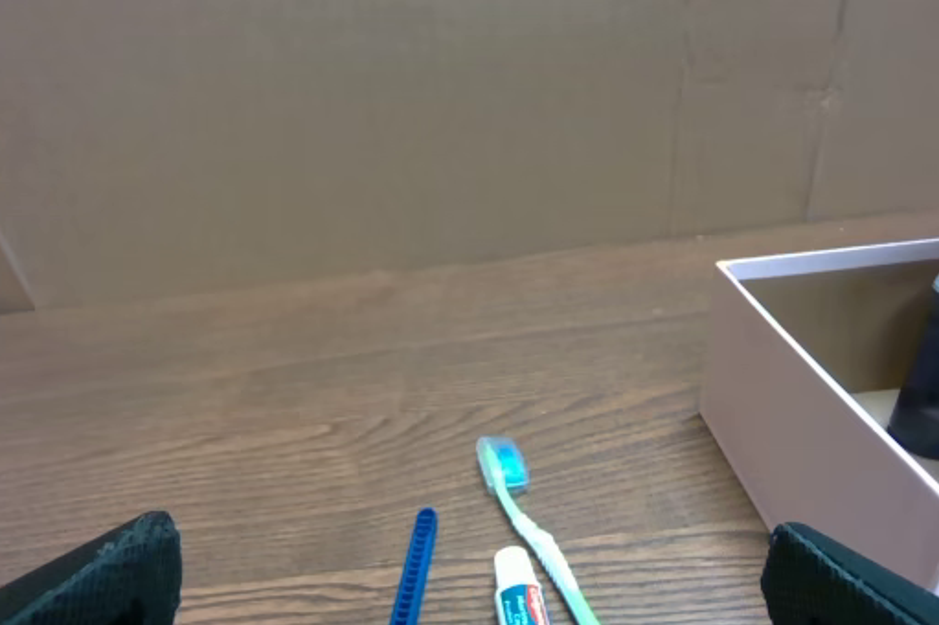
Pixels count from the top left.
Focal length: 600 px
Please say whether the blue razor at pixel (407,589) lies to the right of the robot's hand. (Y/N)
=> N
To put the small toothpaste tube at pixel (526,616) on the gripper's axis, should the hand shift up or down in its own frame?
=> Down
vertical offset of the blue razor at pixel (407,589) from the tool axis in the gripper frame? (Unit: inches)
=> Down by 6.1 inches
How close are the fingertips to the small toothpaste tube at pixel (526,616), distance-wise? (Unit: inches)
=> 6.7 inches
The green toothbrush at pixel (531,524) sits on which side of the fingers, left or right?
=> Right
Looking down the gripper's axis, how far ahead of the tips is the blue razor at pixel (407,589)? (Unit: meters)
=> 0.125 meters
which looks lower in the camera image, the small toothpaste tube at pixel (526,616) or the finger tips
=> The small toothpaste tube at pixel (526,616)
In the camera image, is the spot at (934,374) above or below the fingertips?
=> Above
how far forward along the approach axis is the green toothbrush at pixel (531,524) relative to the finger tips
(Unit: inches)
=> 6.1 inches
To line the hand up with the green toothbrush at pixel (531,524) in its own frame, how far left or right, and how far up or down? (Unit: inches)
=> Right by 1.1 inches; down by 5.7 inches
